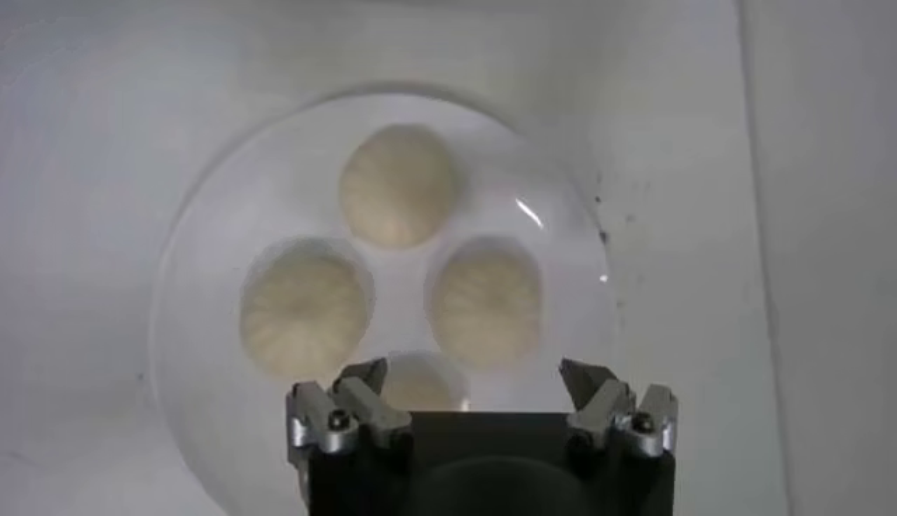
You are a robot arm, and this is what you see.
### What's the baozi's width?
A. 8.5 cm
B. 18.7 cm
A.

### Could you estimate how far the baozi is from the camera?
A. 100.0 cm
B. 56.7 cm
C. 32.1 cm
C.

